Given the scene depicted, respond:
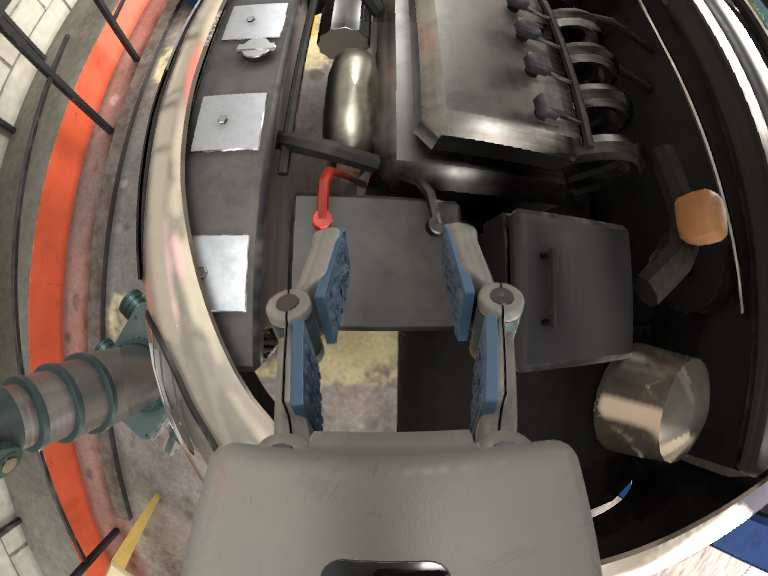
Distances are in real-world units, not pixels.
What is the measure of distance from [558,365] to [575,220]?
0.19m

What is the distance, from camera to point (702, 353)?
518 millimetres

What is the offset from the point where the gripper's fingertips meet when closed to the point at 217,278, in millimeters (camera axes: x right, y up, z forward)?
(-197, 3, 223)

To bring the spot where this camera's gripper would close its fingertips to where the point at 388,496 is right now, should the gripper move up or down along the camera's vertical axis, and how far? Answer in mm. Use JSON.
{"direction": "down", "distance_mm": 41}

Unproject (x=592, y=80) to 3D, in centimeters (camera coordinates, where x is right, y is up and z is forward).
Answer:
(45.7, 45.5, 54.7)

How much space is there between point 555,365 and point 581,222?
7.53 inches

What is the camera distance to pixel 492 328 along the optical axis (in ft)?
0.30

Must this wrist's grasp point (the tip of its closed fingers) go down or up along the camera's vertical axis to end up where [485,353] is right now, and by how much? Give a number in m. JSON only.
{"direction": "down", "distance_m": 0.025}

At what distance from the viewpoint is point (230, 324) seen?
0.36 m

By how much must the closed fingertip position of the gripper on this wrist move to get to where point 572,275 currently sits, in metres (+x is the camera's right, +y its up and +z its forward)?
(0.235, 0.008, 0.249)

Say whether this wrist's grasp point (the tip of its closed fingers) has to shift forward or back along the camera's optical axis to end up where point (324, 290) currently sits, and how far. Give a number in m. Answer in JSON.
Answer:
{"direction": "back", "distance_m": 0.027}

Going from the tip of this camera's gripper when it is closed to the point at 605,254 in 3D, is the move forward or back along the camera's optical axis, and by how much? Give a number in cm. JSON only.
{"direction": "forward", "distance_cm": 26.2}

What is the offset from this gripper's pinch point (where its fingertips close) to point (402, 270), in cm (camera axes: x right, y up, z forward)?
(1.8, 1.3, 27.8)

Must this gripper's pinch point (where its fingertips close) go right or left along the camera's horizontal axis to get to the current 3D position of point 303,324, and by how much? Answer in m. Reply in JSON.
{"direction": "left", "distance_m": 0.028}

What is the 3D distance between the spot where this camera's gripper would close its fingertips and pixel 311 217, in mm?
291

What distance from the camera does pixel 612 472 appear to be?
50.3 cm

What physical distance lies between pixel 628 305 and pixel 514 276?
0.20 metres

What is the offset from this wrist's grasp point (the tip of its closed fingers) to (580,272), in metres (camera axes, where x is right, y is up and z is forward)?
(0.249, 0.012, 0.252)

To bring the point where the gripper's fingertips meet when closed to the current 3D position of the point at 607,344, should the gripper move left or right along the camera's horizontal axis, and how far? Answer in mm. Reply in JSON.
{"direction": "right", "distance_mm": 301}

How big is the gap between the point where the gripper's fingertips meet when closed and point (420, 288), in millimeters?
283
